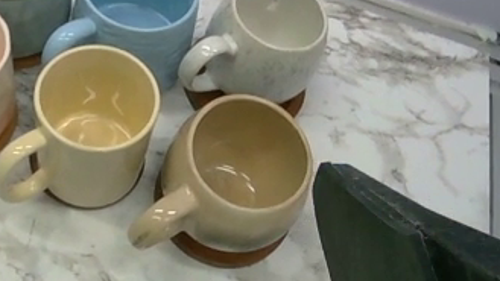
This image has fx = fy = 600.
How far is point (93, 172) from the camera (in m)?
0.397
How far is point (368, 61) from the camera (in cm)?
57.6
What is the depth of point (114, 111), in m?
0.451
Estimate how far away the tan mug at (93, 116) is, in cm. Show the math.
True size ≈ 11.8 cm
Edges: (54, 195), (126, 52)
Size in pixels = √((126 − 54)² + (195 − 52)²) = 160 px
Distance from the camera = focal length × true size ÷ size in pixels = 600 × 11.8 ÷ 160 = 44.2 cm
